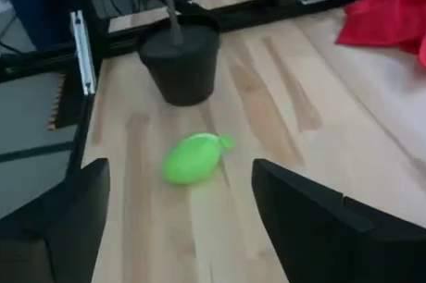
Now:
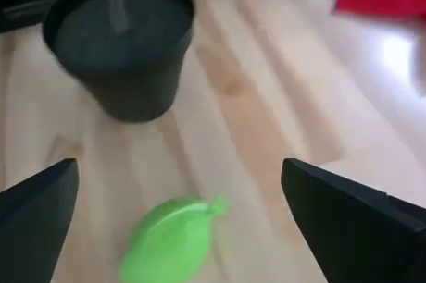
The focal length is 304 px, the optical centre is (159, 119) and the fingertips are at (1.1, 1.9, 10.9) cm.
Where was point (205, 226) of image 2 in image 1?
[217, 148]
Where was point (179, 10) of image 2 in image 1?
[212, 32]
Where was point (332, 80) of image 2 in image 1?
[324, 84]
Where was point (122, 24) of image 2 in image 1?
[178, 40]
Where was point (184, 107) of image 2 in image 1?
[216, 98]
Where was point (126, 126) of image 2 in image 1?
[177, 108]
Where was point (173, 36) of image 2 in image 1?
[207, 44]
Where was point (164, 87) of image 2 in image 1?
[202, 80]
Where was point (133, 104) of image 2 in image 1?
[181, 89]
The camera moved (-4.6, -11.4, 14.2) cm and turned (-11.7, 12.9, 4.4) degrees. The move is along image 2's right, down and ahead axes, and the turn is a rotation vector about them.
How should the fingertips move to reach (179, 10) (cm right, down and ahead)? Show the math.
Match in image 1: (212, 32)
Lens distortion: small
With the camera's turn undone = (212, 32) rotated by (11.7, -12.9, -4.4) degrees = (135, -41)
Parallax in y = -41 - 10 = -51 px
Pixels from centre = -41 - 119 = -160 px
Depth = (focal length × move down - pixels from centre × move ahead) / parallax = (304 × (-11.4) - (-160) × 14.2) / (-51) = (-3465.6 - (-2272)) / (-51) = -1193.6 / (-51) = 23.4 cm
Right of the camera = (x - centre x) × depth / focal length = (179 - 159) × 23.4 / 304 = 1.5 cm
Down from the camera = (y - centre y) × depth / focal length = (10 - 119) × 23.4 / 304 = -8.4 cm
From the fingertips = (right, down, depth) - fingertips = (1.5, -8.4, 23.4) - (1.1, 1.9, 10.9) = (0.4, -10.3, 12.5) cm
Between the fingers? no
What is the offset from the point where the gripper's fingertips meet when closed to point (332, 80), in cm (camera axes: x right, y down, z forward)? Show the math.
Match in image 1: (324, 84)
Lens distortion: small
With the camera's turn undone = (324, 84) rotated by (11.7, -12.9, -4.4) degrees = (244, 15)
Parallax in x = 244 - 332 = -88 px
Pixels from centre = 244 - 159 = 85 px
Depth = (focal length × move right - pixels from centre × move ahead) / parallax = (304 × (-4.6) - 85 × 14.2) / (-88) = (-1398.4 - 1207) / (-88) = -2605.4 / (-88) = 29.6 cm
Right of the camera ≈ 17.0 cm
Down from the camera ≈ -3.9 cm
From the fingertips = (right, down, depth) - fingertips = (17.0, -3.9, 29.6) - (1.1, 1.9, 10.9) = (15.9, -5.8, 18.7) cm
Between the fingers? no
